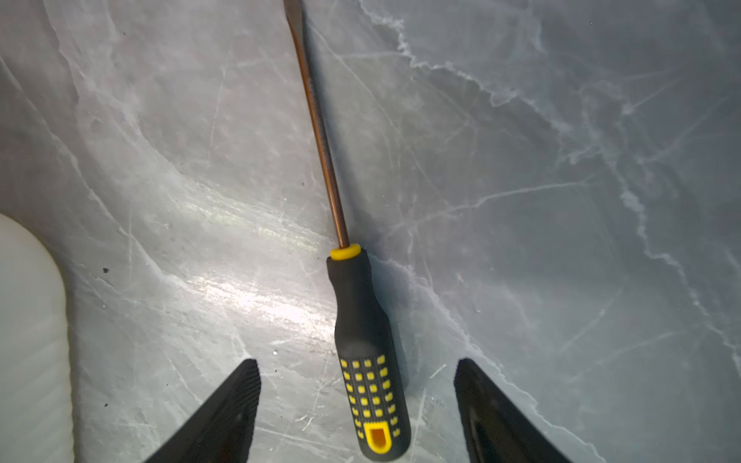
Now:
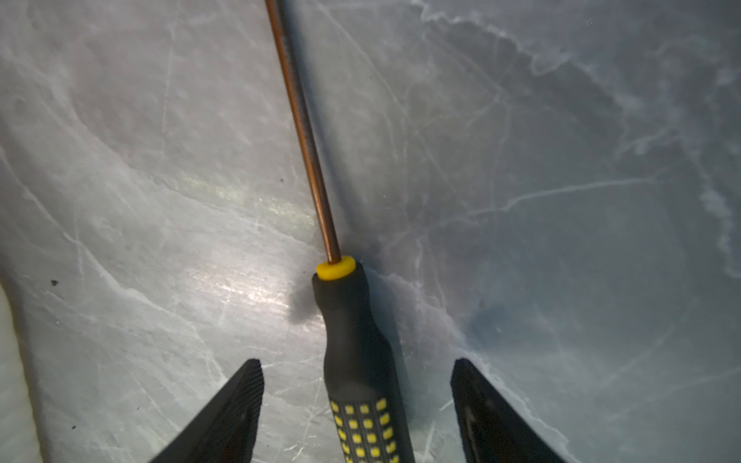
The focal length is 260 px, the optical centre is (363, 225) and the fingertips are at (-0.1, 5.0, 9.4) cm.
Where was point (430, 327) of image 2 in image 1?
[421, 304]
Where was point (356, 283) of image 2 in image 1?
[361, 262]
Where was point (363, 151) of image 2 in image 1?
[367, 161]
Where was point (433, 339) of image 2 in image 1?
[424, 314]
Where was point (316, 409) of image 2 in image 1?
[325, 380]
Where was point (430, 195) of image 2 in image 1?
[419, 195]
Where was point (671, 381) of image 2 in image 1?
[614, 347]
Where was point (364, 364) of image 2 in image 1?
[367, 326]
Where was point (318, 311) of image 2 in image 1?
[330, 286]
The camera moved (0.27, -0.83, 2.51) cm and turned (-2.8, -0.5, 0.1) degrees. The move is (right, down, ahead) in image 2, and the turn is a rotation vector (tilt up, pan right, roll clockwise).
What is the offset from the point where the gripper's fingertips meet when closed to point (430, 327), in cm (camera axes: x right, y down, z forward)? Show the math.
In image 1: (421, 304)
Lens distortion: small
Without the rotation = (421, 304) rotated by (2.8, 0.5, -0.1) degrees = (423, 290)
Disparity in y = 290 − 327 = -37 px
Pixels from centre = 290 − 225 = 65 px
Depth = (focal length × move down − pixels from centre × move ahead) ÷ disparity = (260 × (-0.83) − 65 × 2.51) ÷ (-37) = (-215.8 − 163.15) ÷ (-37) = -378.95 ÷ (-37) = 10.2 cm
Right of the camera ≈ 2.6 cm
Down from the camera ≈ 3.8 cm
From the fingertips = (right, down, depth) − fingertips = (2.6, 3.8, 10.2) − (-0.1, 5.0, 9.4) = (2.7, -1.2, 0.8) cm
Between the fingers? maybe
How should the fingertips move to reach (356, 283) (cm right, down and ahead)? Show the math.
In image 1: (361, 262)
Lens distortion: small
Without the rotation = (361, 262) rotated by (2.8, 0.5, -0.1) degrees = (363, 249)
Disparity in y = 249 − 283 = -34 px
Pixels from centre = 249 − 225 = 24 px
Depth = (focal length × move down − pixels from centre × move ahead) ÷ disparity = (260 × (-0.83) − 24 × 2.51) ÷ (-34) = (-215.8 − 60.24) ÷ (-34) = -276.04 ÷ (-34) = 8.1 cm
Right of the camera = (x − centre x) × depth ÷ focal length = (356 − 363) × 8.1 ÷ 260 = -0.2 cm
Down from the camera = (y − centre y) × depth ÷ focal length = (283 − 225) × 8.1 ÷ 260 = 1.8 cm
From the fingertips = (right, down, depth) − fingertips = (-0.2, 1.8, 8.1) − (-0.1, 5.0, 9.4) = (-0.1, -3.2, -1.3) cm
Between the fingers? no
